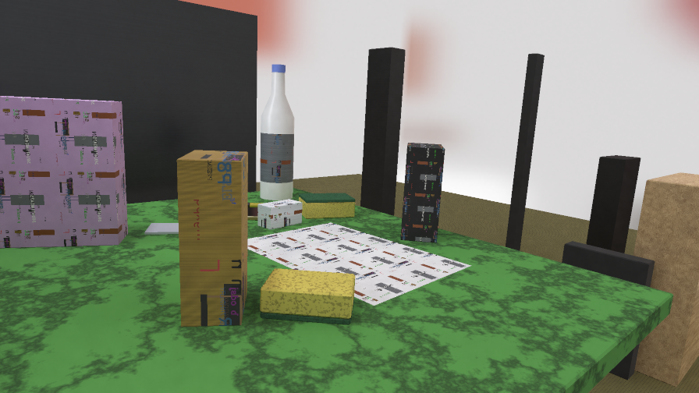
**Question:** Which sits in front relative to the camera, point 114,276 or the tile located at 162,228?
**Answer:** Point 114,276

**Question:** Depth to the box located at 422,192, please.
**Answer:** Approximately 29.0 inches

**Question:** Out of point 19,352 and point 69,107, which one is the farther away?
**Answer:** Point 69,107

